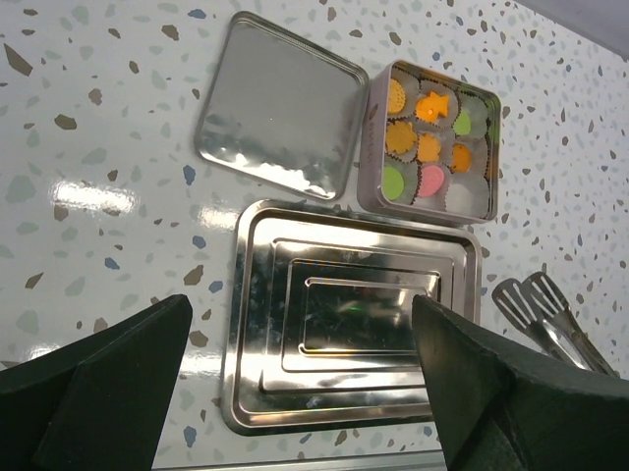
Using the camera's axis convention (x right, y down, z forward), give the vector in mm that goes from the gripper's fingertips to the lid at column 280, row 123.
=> (-40, -162, 306)
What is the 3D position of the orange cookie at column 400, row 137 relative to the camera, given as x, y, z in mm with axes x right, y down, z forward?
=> (101, -128, 485)
